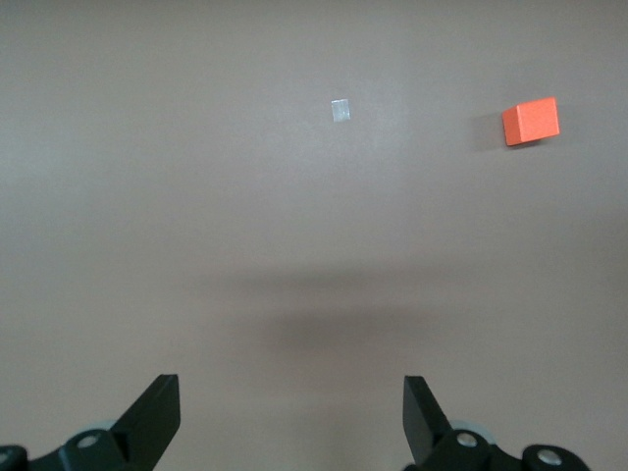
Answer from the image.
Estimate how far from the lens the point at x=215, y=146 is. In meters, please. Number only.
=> 0.566
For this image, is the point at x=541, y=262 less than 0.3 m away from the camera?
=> no
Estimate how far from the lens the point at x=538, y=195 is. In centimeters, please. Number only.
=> 54.4
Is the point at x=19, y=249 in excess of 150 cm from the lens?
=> no
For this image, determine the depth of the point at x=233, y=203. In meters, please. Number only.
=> 0.577
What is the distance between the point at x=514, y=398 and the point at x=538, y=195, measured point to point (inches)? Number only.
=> 12.4
